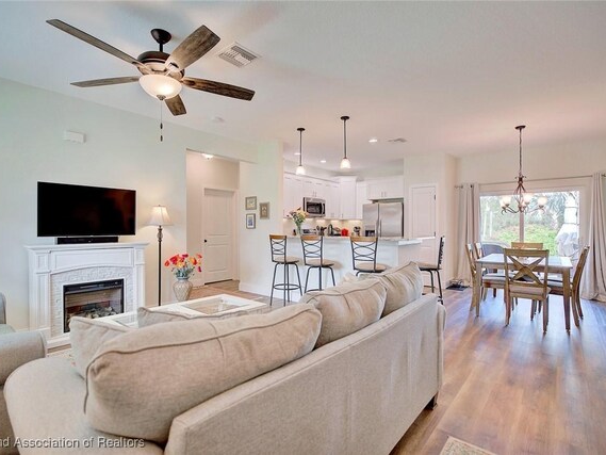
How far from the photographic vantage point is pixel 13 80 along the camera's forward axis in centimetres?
307

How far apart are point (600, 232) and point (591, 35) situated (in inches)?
162

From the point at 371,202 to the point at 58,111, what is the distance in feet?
20.1

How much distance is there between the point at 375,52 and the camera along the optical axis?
104 inches

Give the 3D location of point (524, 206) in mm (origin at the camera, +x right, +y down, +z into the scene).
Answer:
(3662, -354, 5293)

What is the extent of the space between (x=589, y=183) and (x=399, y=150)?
312 cm

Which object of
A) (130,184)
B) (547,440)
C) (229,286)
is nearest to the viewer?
(547,440)

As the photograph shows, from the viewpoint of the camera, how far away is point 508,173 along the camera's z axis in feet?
19.9

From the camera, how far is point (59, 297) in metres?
3.15

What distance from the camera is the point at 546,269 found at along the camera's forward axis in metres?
3.68

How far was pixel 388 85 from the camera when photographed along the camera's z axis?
3251 millimetres

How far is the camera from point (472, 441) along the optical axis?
70.4 inches

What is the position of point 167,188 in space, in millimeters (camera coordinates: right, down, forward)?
(-1939, -565, 4376)

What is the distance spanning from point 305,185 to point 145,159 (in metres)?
3.61

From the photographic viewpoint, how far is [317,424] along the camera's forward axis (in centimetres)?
107

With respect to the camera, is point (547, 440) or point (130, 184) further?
point (130, 184)

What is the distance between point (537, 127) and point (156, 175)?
5479mm

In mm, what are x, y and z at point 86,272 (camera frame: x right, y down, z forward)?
(-2382, 491, 3333)

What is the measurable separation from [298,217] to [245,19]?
338cm

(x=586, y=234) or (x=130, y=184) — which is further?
(x=586, y=234)

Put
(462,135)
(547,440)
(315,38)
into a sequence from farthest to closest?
(462,135)
(315,38)
(547,440)

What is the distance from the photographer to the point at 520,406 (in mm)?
2148

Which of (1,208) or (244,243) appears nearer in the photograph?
(1,208)
